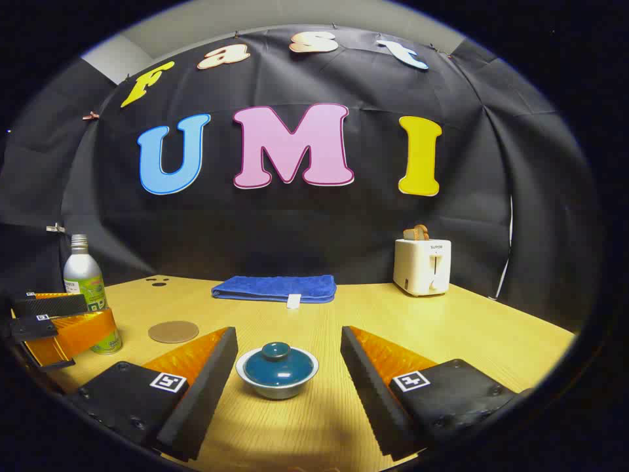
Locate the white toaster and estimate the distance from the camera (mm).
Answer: (422, 265), 522 millimeters
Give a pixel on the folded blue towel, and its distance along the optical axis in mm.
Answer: (276, 288), 605 millimeters
